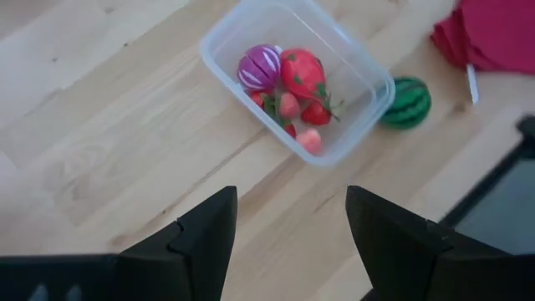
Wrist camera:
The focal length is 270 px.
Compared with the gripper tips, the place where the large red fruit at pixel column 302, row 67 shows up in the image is higher.
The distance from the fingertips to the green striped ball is 0.240 m.
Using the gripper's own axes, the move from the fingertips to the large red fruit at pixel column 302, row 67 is 0.024 m to the right, 0.043 m up and 0.213 m forward.
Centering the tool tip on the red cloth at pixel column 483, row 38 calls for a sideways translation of 0.257 m to the right.
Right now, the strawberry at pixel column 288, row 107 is 0.213 m from the gripper tips.
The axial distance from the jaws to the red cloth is 0.269 m.
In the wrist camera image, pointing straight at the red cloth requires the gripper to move up.
